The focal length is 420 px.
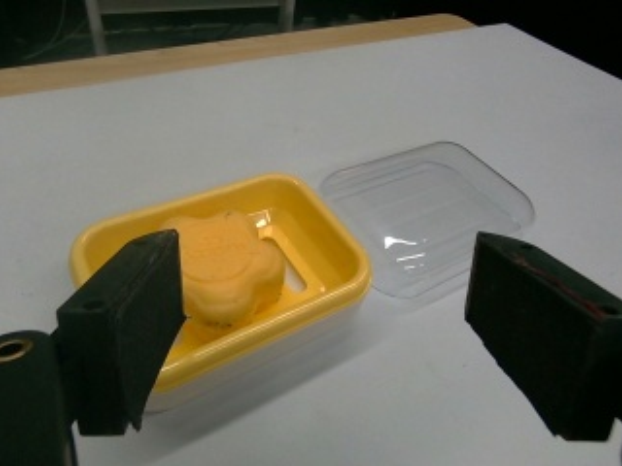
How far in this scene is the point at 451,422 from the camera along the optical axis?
198 millimetres

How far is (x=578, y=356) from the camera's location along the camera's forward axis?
69 millimetres

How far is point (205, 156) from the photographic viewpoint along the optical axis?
0.303 meters

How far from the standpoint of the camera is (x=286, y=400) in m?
0.192

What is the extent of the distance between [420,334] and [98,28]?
1499 mm

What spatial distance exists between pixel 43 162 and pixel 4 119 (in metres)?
0.064

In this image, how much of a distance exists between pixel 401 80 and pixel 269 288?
32.0cm

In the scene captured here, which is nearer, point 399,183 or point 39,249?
point 39,249

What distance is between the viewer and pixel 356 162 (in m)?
0.326

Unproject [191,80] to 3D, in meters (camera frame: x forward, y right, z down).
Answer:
(0.373, -0.108, -0.137)

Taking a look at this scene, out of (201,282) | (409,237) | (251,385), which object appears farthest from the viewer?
(409,237)

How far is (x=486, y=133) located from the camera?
385mm

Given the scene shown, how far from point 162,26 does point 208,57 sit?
1.477 metres

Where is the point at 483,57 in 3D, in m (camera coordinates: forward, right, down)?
(0.506, 0.201, -0.206)

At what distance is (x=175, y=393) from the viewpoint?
17.9 centimetres

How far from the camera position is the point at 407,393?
0.204 meters

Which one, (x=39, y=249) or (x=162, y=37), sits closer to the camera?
(x=39, y=249)
